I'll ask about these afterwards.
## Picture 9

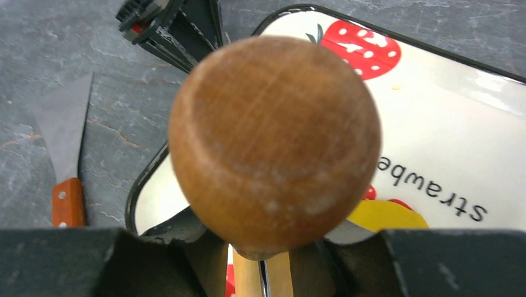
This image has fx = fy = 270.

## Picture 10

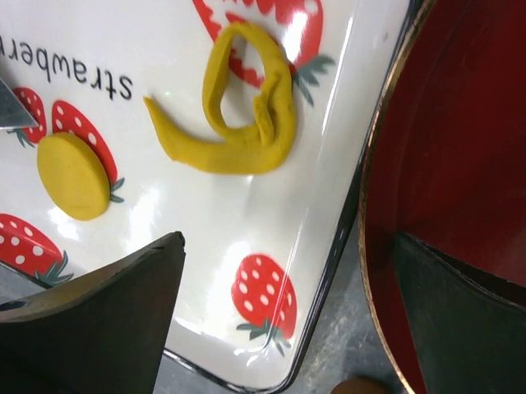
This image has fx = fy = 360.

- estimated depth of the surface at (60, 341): 7.3 centimeters
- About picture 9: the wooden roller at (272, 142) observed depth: 5.0 centimeters
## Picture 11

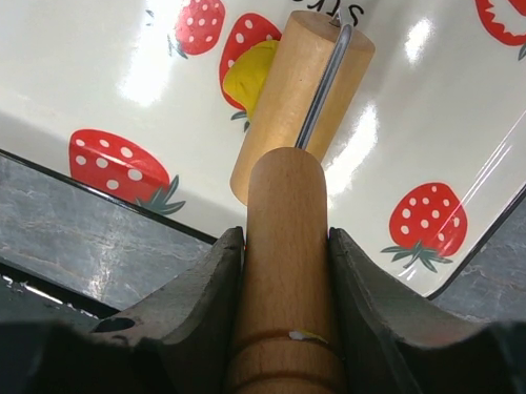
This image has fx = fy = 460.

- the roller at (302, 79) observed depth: 18.9 centimeters
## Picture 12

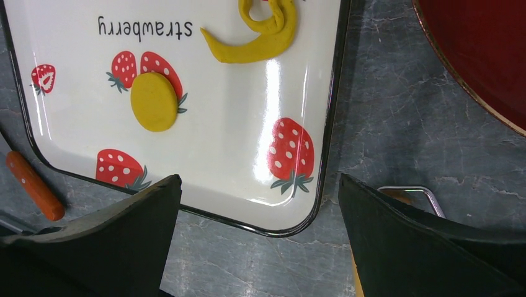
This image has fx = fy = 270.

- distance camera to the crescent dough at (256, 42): 19.5 centimeters
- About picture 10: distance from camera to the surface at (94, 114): 19.6 centimeters
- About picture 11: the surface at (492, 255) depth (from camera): 28.3 centimeters
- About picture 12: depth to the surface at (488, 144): 16.6 centimeters
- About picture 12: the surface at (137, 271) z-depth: 9.7 centimeters
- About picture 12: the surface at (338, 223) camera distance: 21.8 centimeters
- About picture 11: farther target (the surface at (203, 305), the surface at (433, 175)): the surface at (433, 175)
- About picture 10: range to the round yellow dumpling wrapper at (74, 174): 21.4 centimeters
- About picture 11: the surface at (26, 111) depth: 29.2 centimeters
